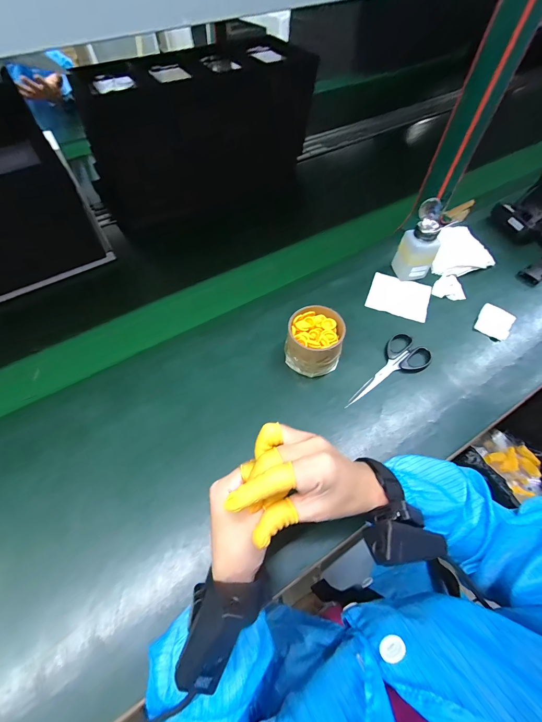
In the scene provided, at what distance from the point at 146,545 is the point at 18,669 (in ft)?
0.49

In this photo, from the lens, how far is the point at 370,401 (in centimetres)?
43.0

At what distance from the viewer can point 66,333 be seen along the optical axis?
756 mm

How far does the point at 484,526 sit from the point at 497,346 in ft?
0.99

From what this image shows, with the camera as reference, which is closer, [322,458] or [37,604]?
[322,458]

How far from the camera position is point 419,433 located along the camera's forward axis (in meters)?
0.41

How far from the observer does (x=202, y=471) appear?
1.255 ft

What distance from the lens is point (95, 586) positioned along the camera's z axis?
324mm

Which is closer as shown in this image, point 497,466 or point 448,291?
point 448,291

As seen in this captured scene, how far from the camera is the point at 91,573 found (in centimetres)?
33.0

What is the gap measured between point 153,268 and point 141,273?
35mm

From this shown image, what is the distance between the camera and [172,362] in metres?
0.50

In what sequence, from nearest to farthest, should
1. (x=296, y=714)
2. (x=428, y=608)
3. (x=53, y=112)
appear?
(x=296, y=714) → (x=428, y=608) → (x=53, y=112)

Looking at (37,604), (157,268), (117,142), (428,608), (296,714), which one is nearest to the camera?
(296,714)

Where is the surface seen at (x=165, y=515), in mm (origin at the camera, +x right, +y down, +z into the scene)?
(-129, 189, 357)

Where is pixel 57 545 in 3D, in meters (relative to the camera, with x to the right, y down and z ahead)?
(-0.251, 0.217, 0.343)

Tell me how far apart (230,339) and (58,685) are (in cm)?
44.5

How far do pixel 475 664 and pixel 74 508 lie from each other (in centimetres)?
41.8

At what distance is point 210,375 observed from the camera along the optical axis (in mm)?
465

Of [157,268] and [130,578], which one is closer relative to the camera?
[130,578]

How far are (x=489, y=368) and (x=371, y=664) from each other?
16.40 inches

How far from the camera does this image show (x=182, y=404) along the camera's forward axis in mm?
435

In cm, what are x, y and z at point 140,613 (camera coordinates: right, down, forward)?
(-13.9, 26.9, 31.1)
